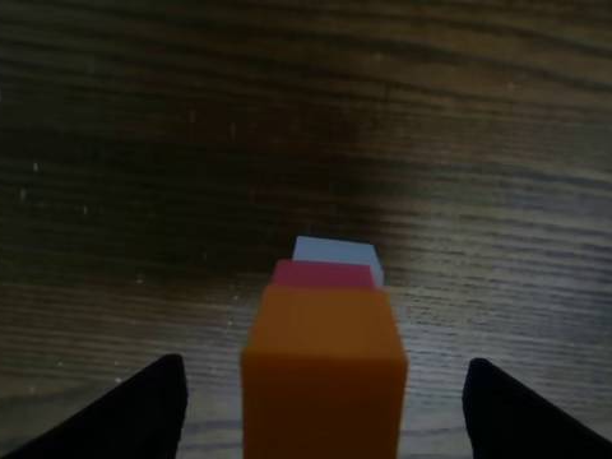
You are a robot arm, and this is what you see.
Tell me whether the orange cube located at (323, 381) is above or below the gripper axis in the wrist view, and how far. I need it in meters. 0.027 up
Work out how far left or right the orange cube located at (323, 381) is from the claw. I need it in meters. 0.002 to the right
